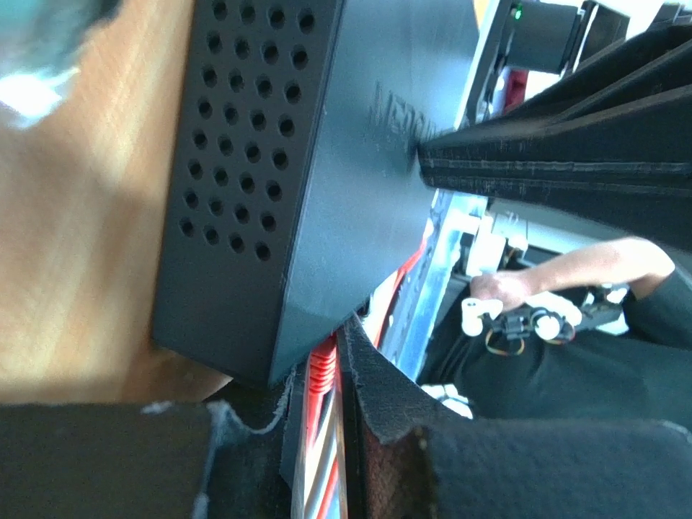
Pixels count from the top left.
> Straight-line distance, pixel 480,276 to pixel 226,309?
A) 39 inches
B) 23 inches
A) 39 inches
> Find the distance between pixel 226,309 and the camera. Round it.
3 inches.
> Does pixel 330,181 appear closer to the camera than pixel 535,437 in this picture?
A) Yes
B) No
B) No
